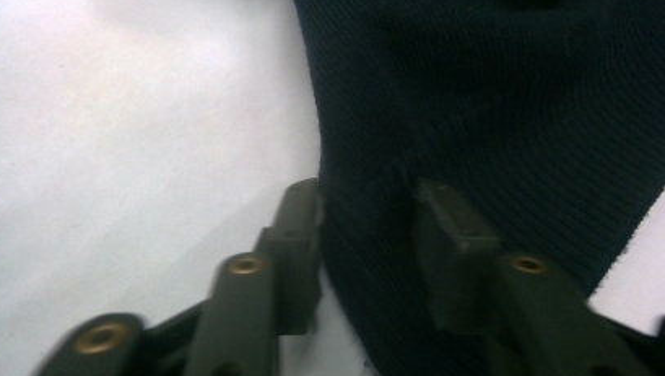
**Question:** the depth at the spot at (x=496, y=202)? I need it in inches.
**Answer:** 4.3 inches from the camera.

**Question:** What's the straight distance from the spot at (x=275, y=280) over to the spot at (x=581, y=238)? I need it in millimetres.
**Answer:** Estimated: 89 millimetres.

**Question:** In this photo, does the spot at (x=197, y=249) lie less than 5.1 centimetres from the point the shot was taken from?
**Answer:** no

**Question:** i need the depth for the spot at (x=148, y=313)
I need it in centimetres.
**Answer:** Its depth is about 10.0 centimetres.

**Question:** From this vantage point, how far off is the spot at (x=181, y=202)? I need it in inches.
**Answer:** That's 4.5 inches.

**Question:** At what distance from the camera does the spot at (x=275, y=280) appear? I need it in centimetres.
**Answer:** The spot at (x=275, y=280) sits about 6.7 centimetres away.

